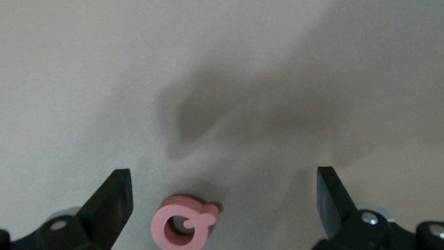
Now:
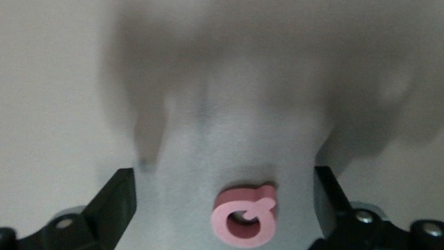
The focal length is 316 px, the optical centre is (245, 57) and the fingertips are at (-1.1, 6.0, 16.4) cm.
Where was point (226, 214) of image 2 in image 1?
[170, 215]
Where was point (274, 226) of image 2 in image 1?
[204, 242]
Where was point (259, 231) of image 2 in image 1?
[189, 242]
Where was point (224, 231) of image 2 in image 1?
[160, 230]
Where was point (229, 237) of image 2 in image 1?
[161, 237]
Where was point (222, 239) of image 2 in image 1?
[153, 237]
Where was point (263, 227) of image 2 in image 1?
[194, 240]
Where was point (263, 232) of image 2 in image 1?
[192, 244]
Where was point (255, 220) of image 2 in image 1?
[191, 230]
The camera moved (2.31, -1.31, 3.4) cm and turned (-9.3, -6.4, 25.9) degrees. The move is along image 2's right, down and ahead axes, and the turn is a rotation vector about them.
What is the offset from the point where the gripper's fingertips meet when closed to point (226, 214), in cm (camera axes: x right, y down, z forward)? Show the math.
In image 1: (170, 215)
Lens distortion: small
Without the rotation = (170, 215) rotated by (9.3, 6.4, -25.9) degrees = (269, 163)
Shift in y = 163 - 214 = -51 px
Pixels from centre = 163 - 57 = 106 px
Depth = (focal length × move down - pixels from centre × move ahead) / shift = (316 × (-1.31) - 106 × 3.4) / (-51) = (-413.96 - 360.4) / (-51) = -774.36 / (-51) = 15.2 cm
Right of the camera = (x - centre x) × depth / focal length = (226 - 245) × 15.2 / 316 = -0.9 cm
Down from the camera = (y - centre y) × depth / focal length = (214 - 57) × 15.2 / 316 = 7.6 cm
From the fingertips = (right, down, depth) - fingertips = (-0.9, 7.6, 15.2) - (-1.1, 6.0, 16.4) = (0.2, 1.6, -1.2) cm
Between the fingers? maybe
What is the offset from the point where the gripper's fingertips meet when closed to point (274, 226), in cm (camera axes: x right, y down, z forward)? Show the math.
In image 1: (204, 242)
Lens distortion: small
Without the rotation = (204, 242) rotated by (9.3, 6.4, -25.9) degrees = (308, 173)
Shift in y = 173 - 226 = -53 px
Pixels from centre = 173 - 57 = 116 px
Depth = (focal length × move down - pixels from centre × move ahead) / shift = (316 × (-1.31) - 116 × 3.4) / (-53) = (-413.96 - 394.4) / (-53) = -808.36 / (-53) = 15.3 cm
Right of the camera = (x - centre x) × depth / focal length = (274 - 245) × 15.3 / 316 = 1.4 cm
Down from the camera = (y - centre y) × depth / focal length = (226 - 57) × 15.3 / 316 = 8.2 cm
From the fingertips = (right, down, depth) - fingertips = (1.4, 8.2, 15.3) - (-1.1, 6.0, 16.4) = (2.5, 2.2, -1.1) cm
Between the fingers? no
